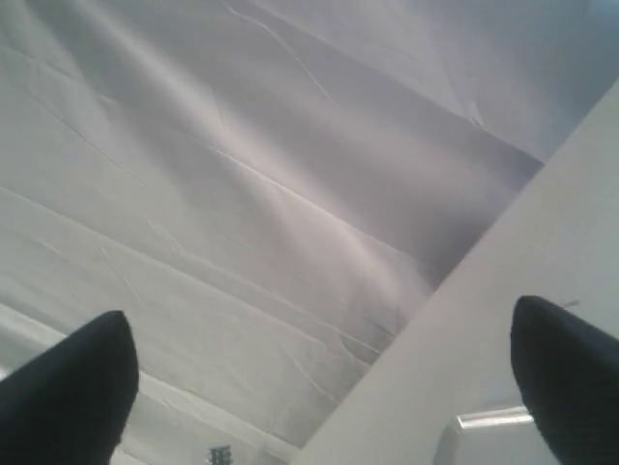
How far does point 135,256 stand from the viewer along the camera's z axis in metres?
0.815

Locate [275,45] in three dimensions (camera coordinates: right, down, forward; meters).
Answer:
(-0.049, -0.244, 0.711)

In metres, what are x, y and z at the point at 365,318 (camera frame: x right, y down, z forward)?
(0.100, 0.190, 0.839)

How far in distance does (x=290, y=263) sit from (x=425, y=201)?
9.68 inches

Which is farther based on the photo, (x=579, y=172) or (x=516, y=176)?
(x=516, y=176)

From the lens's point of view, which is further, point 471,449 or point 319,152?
point 319,152

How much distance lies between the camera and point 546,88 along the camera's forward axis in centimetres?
70.7

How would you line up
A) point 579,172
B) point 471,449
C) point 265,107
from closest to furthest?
point 471,449
point 579,172
point 265,107

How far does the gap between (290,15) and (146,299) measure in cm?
52.8

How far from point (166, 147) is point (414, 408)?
523mm

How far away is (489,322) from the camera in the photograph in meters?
0.579

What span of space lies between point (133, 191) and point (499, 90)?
592 mm

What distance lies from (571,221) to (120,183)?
2.140 feet

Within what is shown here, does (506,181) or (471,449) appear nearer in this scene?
(471,449)

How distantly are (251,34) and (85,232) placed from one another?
0.426 m

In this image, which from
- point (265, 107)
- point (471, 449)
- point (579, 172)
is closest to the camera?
point (471, 449)

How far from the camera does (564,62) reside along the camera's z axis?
0.691 meters

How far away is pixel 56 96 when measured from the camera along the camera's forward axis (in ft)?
2.433

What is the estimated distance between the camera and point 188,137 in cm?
75.2

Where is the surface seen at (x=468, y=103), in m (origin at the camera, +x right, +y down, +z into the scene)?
(0.242, -0.161, 0.725)

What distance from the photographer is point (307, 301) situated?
0.831 metres

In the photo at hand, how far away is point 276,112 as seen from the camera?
0.739 metres

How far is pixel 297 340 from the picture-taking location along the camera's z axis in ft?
2.801
